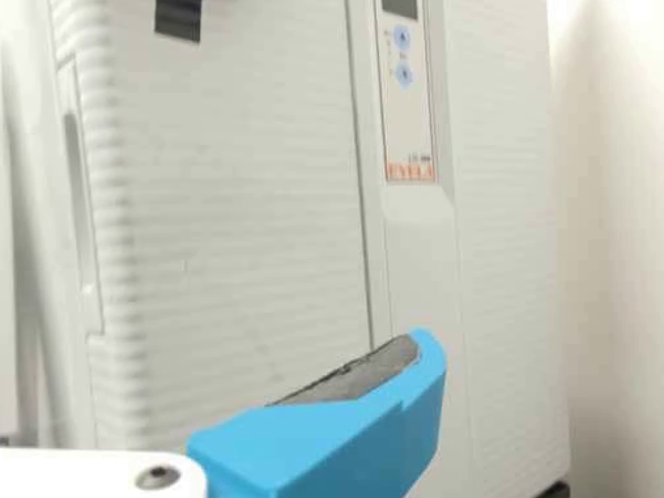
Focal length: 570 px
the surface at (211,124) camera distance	7.2 inches
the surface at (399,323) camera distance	9.1 inches
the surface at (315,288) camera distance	8.1 inches
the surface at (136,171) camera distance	6.7 inches
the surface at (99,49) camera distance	6.5 inches
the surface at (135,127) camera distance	6.7 inches
